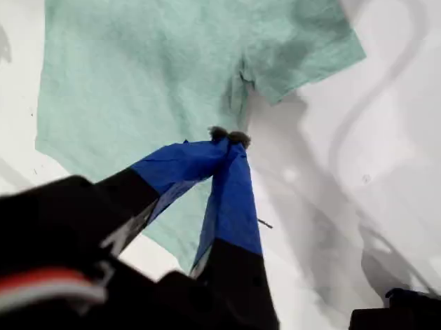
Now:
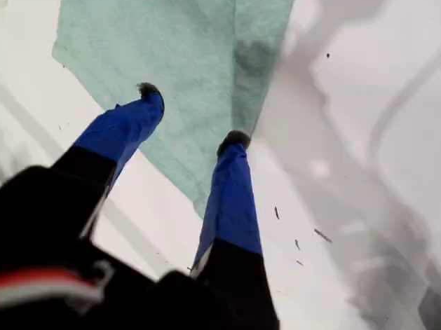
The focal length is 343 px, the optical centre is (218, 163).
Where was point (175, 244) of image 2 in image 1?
[144, 262]
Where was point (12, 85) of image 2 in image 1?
out of view
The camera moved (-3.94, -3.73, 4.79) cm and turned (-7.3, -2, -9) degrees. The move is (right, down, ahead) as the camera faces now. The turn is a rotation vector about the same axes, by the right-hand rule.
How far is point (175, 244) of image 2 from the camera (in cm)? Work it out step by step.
In image 1: (144, 262)
Lens distortion: small
Without the rotation = (144, 262) rotated by (7.3, 2, 9) degrees = (147, 204)
Parallax in y = 204 − 244 = -40 px
Pixels from centre = 204 − 163 = 41 px
Depth = (focal length × move down − pixels from centre × move ahead) ÷ parallax = (343 × (-3.73) − 41 × 4.79) ÷ (-40) = (-1279.39 − 196.39) ÷ (-40) = -1475.78 ÷ (-40) = 36.9 cm
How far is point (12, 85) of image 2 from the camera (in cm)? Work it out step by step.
In image 1: out of view, so can't triangulate
Estimated depth ≈ 44.2 cm
